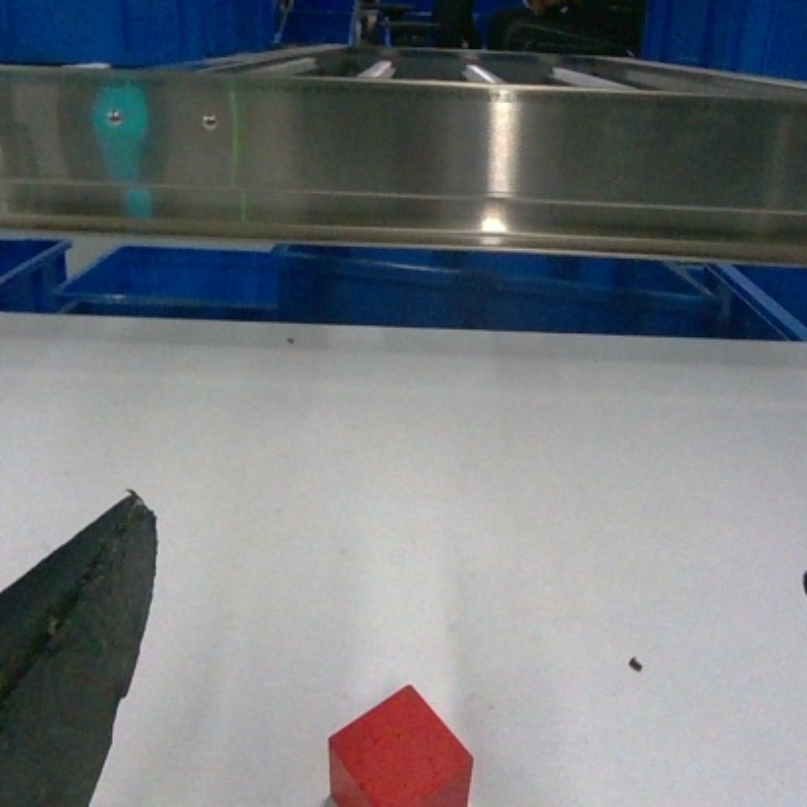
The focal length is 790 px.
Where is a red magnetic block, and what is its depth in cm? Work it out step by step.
Location: (401, 748)
Endpoints: (328, 745), (462, 745)
Size in the image = 462 - 328 = 134 px
Real size ~ 4.3 cm
Distance = focal length * real size / size in the image = 790 * 4.3 / 134 = 25.4 cm
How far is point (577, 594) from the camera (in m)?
0.364
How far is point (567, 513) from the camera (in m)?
0.411
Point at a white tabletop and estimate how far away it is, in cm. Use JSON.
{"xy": [555, 470], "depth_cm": 44.1}
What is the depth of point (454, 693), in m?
0.317
